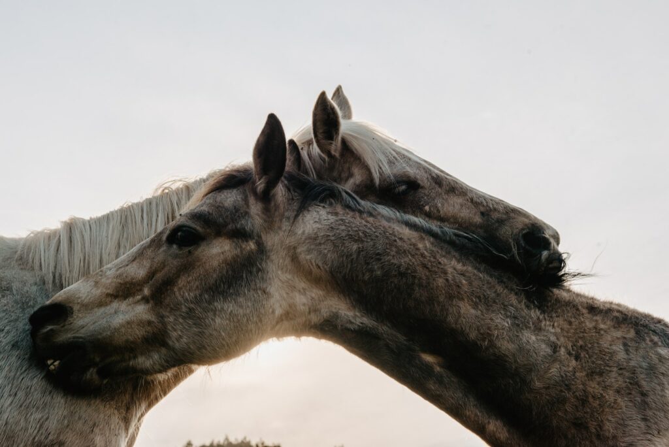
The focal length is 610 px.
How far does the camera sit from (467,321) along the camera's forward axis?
13.2 feet

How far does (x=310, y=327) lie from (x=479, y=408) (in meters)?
1.31

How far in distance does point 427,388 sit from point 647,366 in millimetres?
1413

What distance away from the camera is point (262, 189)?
184 inches

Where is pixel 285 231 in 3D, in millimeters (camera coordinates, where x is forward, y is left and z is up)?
(4594, 369, -57)

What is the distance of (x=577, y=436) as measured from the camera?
3.70 metres

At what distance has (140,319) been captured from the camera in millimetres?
4371

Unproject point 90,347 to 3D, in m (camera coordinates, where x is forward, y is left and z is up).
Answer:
(4.23, 1.70, -0.86)

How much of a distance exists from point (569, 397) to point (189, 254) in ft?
9.15

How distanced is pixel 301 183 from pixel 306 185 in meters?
0.05

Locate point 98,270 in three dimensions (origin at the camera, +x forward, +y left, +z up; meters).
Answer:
(4.51, 1.75, -0.35)

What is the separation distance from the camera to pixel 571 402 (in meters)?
3.76

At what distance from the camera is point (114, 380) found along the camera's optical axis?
440 centimetres

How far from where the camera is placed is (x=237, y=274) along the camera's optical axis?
4.51m

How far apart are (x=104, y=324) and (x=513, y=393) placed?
9.26 feet

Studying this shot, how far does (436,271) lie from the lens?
4.18m

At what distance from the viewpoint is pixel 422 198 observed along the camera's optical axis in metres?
5.73

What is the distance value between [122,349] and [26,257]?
132 centimetres
